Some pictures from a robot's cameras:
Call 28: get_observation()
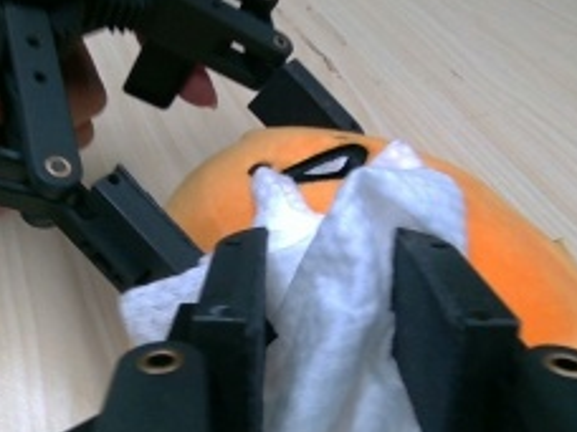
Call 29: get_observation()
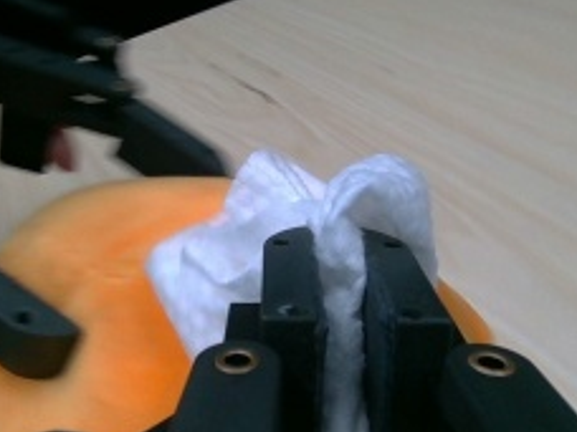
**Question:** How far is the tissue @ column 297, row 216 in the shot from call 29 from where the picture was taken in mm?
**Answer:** ~97 millimeters.

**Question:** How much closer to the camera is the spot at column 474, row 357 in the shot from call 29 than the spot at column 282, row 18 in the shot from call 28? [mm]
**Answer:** 331 millimeters.

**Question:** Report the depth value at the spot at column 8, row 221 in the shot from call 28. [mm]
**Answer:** ~238 millimeters.

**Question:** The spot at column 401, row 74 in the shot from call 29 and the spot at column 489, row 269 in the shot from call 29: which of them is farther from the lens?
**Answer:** The spot at column 401, row 74 in the shot from call 29.

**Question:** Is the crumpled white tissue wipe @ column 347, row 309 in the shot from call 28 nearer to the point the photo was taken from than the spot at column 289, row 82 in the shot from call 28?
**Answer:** Yes.

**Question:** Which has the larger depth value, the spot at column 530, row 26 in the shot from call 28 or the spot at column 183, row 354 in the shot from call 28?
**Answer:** The spot at column 530, row 26 in the shot from call 28.

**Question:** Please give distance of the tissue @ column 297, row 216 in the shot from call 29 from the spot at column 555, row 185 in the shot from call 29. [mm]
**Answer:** ~218 millimeters.

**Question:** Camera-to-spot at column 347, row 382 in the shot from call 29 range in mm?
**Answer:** ~84 millimeters.

